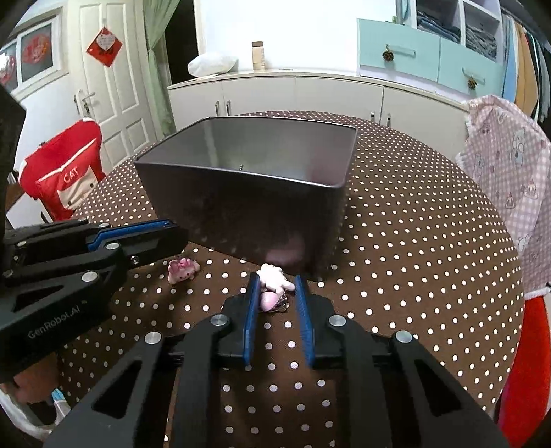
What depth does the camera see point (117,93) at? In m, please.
about 1.263 meters
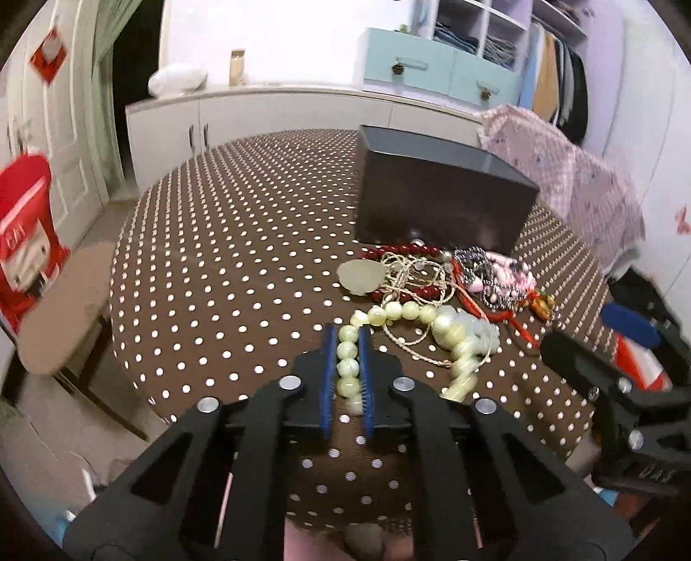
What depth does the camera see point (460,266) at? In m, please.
about 0.166 meters
